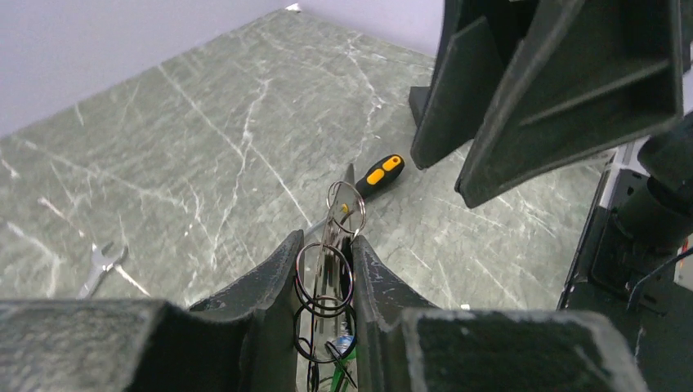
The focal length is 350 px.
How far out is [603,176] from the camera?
0.467 meters

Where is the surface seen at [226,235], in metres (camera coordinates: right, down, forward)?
(-0.132, 0.041, 0.391)

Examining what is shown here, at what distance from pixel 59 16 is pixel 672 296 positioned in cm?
81.7

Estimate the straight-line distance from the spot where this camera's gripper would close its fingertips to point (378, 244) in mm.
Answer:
243

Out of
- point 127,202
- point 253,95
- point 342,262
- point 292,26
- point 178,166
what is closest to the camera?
point 342,262

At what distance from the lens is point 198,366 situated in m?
0.037

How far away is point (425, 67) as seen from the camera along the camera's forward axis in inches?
24.93

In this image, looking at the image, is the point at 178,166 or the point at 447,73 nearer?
the point at 447,73

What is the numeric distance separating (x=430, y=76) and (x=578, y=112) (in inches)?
20.33

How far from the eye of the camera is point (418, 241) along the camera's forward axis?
39.0 cm

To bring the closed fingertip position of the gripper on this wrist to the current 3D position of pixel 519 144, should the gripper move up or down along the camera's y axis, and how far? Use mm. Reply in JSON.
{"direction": "up", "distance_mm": 38}

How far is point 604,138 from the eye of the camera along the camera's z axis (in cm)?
13.4

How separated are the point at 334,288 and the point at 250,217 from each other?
312mm

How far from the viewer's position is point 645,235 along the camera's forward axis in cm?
36.8

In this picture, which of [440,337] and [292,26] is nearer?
[440,337]

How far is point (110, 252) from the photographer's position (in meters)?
0.374

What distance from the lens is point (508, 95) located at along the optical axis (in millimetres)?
126

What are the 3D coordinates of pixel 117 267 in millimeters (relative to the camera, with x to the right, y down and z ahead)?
(-237, 72, 363)

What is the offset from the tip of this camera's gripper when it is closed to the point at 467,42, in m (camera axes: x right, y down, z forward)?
(0.064, -0.092, 0.017)

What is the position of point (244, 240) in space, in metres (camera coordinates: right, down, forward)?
(-0.111, 0.046, 0.387)

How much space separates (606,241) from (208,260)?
43.0cm

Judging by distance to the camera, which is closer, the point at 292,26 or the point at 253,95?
the point at 253,95

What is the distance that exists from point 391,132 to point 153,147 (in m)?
0.334

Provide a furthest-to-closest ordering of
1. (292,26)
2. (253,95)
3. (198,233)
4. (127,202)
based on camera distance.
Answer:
1. (292,26)
2. (253,95)
3. (127,202)
4. (198,233)

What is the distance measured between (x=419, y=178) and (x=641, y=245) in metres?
0.248

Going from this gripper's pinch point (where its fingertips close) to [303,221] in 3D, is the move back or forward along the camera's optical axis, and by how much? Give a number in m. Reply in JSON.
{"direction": "forward", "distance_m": 0.256}

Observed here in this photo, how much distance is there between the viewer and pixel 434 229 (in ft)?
1.316
